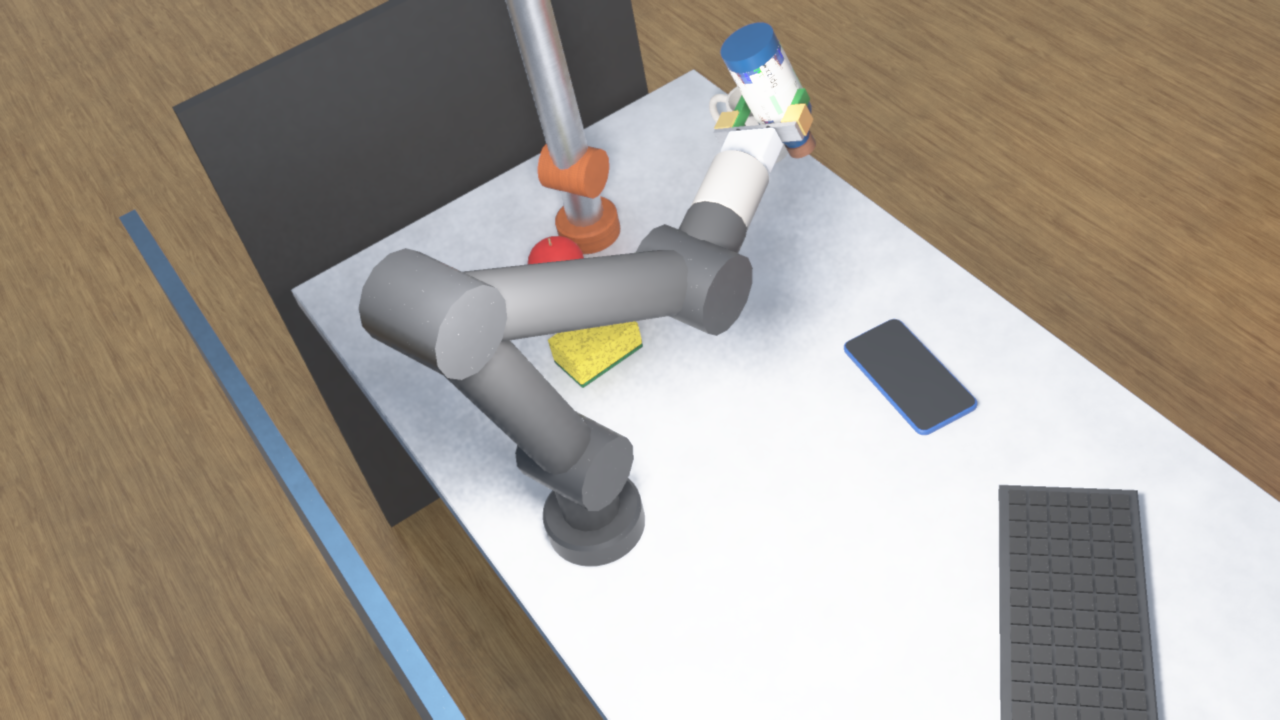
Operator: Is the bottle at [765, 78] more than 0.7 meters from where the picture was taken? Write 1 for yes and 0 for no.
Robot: 1
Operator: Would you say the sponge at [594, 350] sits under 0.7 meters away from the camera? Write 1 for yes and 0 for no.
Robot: 0
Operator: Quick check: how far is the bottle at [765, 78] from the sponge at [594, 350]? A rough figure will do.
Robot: Estimated: 0.4 meters.
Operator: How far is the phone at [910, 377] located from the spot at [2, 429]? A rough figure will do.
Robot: It comes to 2.0 meters.
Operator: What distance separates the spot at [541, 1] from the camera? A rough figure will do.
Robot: Approximately 1.4 meters.
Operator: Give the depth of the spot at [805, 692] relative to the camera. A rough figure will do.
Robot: Depth: 1.2 meters.
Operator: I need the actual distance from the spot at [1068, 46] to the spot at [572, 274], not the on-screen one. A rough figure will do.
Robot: The distance is about 2.1 meters.
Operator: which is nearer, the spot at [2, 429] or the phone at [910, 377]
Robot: Should be the phone at [910, 377].
